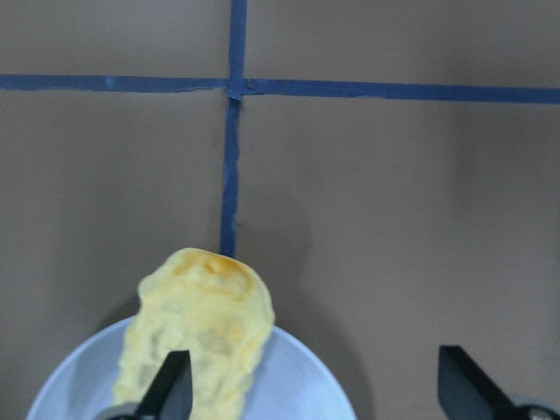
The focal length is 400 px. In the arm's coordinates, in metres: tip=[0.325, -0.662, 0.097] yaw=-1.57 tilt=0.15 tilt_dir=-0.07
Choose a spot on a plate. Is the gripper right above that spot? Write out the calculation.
Plate: pixel (294, 387)
Spot straight below the gripper: (300, 310)
Error right in the image ~ -0.004 m
Error up in the image ~ -0.046 m
Image right, in the arm's axes = (cos(yaw), sin(yaw)) = (cos(-1.57), sin(-1.57)) = (0.001, -1.000)
Image up, in the arm's axes = (-sin(yaw), cos(yaw)) = (1.000, 0.001)
Move = error right * image right + error up * image up = -0.004 * (0.001, -1.000) + (-0.046) * (1.000, 0.001) = (-0.046, 0.004) m
Target = tip + move = (0.325, -0.662) + (-0.046, 0.004) = (0.279, -0.658) m
Length of the move = sqrt((-0.046)**2 + 0.004**2) = 0.046 m
Lined up (within 0.02 m)? 0.046 >= 0.02, so no
